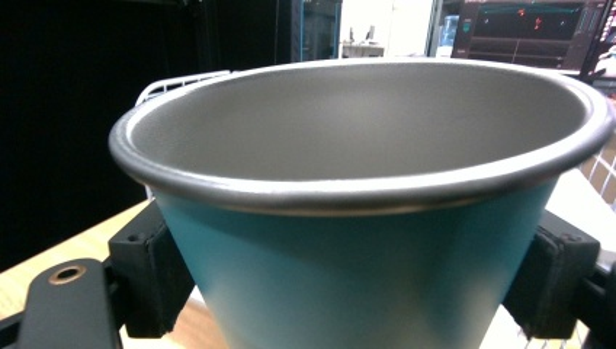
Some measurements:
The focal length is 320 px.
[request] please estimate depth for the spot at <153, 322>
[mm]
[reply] 76 mm
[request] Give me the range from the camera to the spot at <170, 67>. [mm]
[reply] 1360 mm
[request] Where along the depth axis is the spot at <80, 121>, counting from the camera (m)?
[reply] 1.106 m
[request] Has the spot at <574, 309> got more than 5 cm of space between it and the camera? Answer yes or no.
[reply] yes
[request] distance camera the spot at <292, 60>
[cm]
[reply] 147.8 cm
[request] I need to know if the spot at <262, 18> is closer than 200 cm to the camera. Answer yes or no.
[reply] yes
